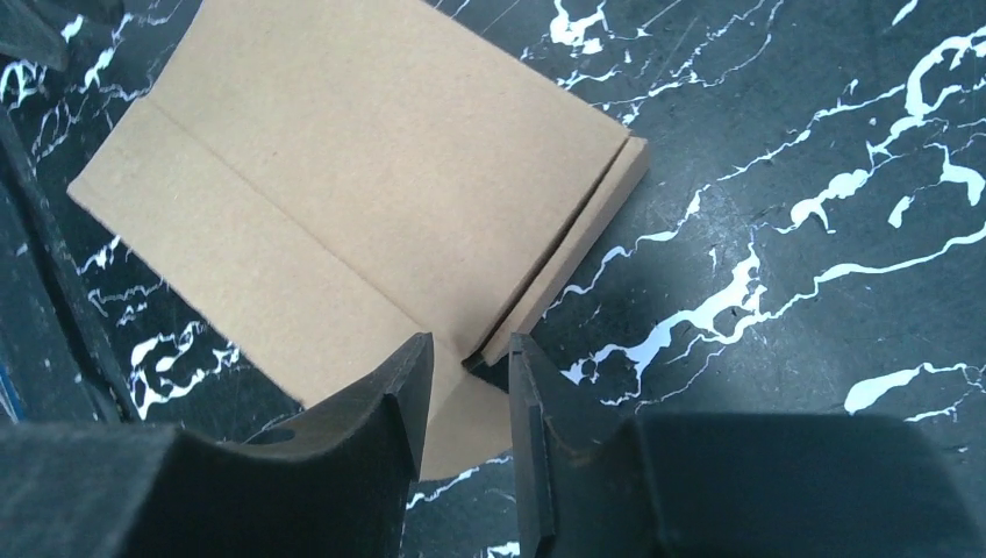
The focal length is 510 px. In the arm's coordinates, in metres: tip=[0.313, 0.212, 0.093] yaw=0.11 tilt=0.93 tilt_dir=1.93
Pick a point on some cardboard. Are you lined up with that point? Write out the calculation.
Cardboard: pixel (364, 186)
Where the gripper would land if lowered straight down: (486, 338)
Gap right in the image ~ -0.045 m
Gap up in the image ~ 0.053 m
Image right, in the arm's axes = (cos(yaw), sin(yaw)) = (cos(0.11), sin(0.11)) = (0.994, 0.110)
Image up, in the arm's axes = (-sin(yaw), cos(yaw)) = (-0.110, 0.994)
Move = gap right * image right + gap up * image up = -0.045 * (0.994, 0.110) + 0.053 * (-0.110, 0.994) = (-0.051, 0.048) m
New position = tip + move = (0.313, 0.212) + (-0.051, 0.048) = (0.262, 0.260) m
Length of the move = sqrt((-0.051)**2 + 0.048**2) = 0.070 m
Lined up (within 0.02 m)? 0.070 >= 0.02, so no
